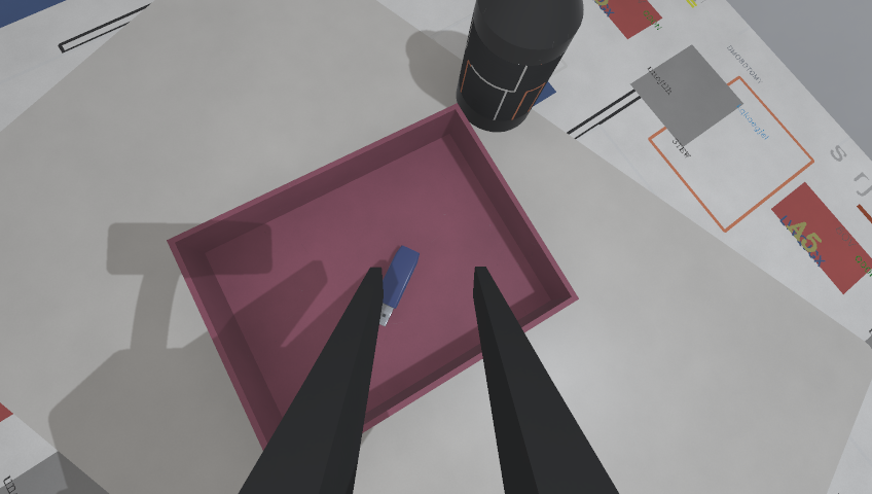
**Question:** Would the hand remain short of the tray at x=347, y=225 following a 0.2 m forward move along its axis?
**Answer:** Nope

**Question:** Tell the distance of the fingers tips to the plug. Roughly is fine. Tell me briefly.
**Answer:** Approximately 0.08 m.

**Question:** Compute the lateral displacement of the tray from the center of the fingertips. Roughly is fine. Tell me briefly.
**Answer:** Just about 0.05 m to the left.

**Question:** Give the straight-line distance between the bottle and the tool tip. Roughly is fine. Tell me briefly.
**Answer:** I'd put it at 0.13 m.

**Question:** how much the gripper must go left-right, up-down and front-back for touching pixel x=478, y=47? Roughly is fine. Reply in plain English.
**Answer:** Approximately 0.03 m to the right, 0.08 m up and 0.11 m forward.

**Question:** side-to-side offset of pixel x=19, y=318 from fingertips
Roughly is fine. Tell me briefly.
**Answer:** 0.23 m to the left or so.

